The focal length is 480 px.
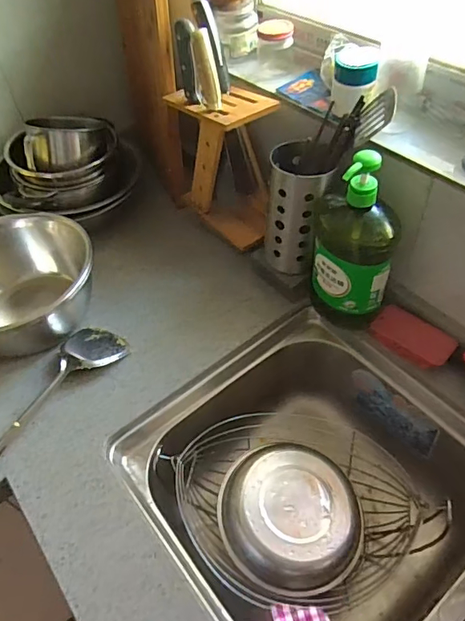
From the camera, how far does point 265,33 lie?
0.737 metres

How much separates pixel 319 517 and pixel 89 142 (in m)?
0.745

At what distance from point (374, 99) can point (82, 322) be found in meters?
0.546

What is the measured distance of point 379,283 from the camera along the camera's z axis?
0.667 m

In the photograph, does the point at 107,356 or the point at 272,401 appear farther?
the point at 272,401

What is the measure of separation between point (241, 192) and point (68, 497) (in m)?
0.553

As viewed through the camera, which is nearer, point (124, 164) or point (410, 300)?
point (410, 300)

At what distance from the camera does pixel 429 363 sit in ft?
2.198

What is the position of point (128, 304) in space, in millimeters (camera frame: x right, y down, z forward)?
(-177, -10, 814)

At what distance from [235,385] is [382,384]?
233mm

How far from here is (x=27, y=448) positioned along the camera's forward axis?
0.644m

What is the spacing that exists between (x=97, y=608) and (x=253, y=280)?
50.1 centimetres

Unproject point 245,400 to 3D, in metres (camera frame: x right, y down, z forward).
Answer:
(0.022, 0.150, 0.794)

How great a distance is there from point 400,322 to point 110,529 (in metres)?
0.485

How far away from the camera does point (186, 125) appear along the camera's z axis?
0.861 m

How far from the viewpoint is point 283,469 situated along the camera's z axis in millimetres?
685

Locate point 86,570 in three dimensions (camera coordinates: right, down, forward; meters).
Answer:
(-0.165, 0.295, 0.540)

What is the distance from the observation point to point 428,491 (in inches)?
29.63

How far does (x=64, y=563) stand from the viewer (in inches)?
21.42

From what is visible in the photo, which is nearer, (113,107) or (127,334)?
(127,334)

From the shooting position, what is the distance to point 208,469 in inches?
30.19

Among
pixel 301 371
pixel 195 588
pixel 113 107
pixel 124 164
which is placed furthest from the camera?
pixel 113 107

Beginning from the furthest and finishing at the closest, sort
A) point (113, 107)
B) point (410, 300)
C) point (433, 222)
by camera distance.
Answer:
point (113, 107), point (410, 300), point (433, 222)
